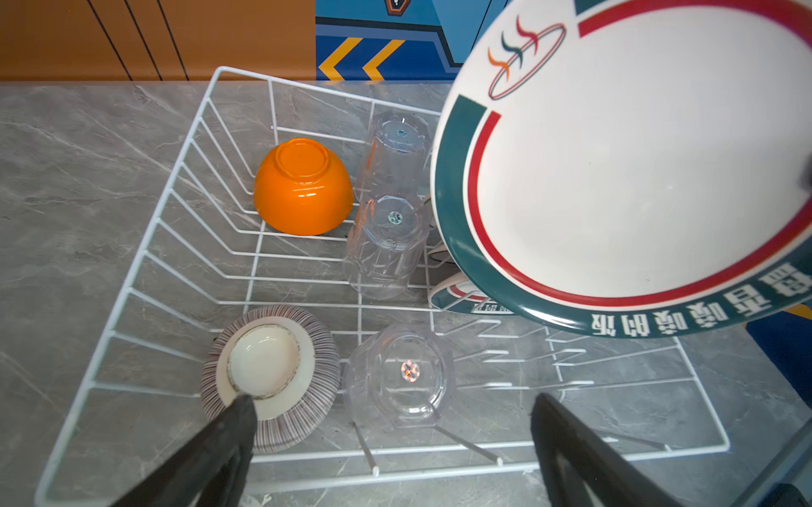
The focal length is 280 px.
If the image were mirrored left to right before planning, on which side, right or left, would the small striped bowl at (280, 432) appear? Format: JSON -> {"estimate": "right"}
If the camera panned right, would the dish rack at (212, 266)'s distance from the centre of the view grow? Format: JSON -> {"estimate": "yes"}
